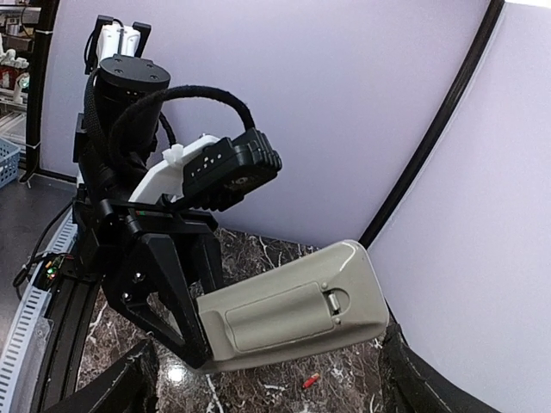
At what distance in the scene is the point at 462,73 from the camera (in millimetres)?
650

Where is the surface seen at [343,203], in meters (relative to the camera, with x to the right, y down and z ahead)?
(0.223, -0.011, 0.853)

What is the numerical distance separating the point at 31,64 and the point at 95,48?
0.291 metres

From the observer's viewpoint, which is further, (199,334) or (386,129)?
(386,129)

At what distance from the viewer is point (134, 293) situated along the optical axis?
16.7 centimetres

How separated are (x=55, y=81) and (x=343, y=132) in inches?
28.46

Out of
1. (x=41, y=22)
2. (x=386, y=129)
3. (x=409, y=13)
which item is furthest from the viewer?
(x=386, y=129)

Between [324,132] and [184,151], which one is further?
[324,132]

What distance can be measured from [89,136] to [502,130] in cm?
79.9

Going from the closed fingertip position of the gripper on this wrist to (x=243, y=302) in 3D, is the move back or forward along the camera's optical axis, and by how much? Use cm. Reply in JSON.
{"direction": "forward", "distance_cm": 5.2}

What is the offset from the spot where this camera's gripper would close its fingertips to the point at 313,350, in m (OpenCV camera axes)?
(0.022, 0.017, 0.037)

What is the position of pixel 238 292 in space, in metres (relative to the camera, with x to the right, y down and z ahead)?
(-0.015, 0.045, 0.151)

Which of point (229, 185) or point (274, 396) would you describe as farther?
point (274, 396)

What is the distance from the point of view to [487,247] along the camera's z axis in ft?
1.760

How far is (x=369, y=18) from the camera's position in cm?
56.3

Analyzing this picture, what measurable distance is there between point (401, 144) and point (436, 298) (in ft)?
1.423

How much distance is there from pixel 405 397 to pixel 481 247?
655 millimetres

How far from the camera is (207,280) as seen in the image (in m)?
0.189

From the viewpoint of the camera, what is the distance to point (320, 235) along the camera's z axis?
0.908 m

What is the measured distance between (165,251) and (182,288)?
2.3 centimetres

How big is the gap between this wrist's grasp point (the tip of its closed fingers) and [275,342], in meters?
0.042

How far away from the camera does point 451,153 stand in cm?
69.1

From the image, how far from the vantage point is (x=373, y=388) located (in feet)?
1.629

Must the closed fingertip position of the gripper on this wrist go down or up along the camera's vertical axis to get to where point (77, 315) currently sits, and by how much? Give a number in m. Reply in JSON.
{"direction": "down", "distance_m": 0.126}

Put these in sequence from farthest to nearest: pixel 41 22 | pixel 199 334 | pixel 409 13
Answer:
1. pixel 409 13
2. pixel 41 22
3. pixel 199 334

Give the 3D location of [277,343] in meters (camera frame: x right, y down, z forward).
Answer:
(0.005, 0.066, 0.133)

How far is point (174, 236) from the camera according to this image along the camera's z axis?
180 mm
